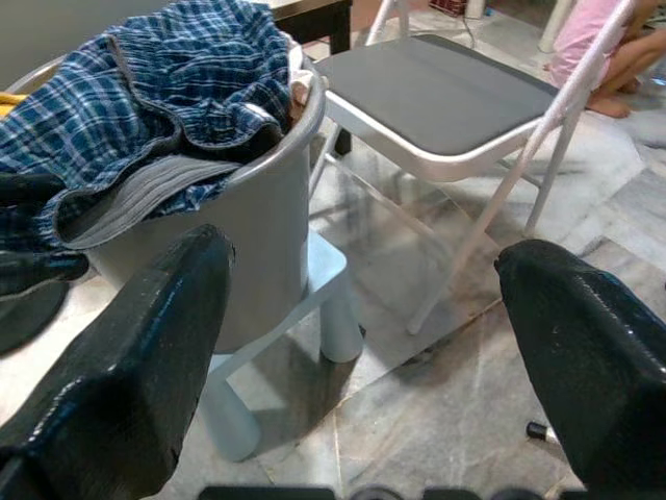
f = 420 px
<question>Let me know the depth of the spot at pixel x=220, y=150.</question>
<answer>342 millimeters</answer>
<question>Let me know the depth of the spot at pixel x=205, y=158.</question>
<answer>338 millimeters</answer>
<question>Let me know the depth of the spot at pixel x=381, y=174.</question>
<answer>1196 millimeters</answer>
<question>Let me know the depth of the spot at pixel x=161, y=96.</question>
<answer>361 millimeters</answer>
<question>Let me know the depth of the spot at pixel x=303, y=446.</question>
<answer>757 millimeters</answer>
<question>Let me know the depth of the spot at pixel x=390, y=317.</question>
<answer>914 millimeters</answer>
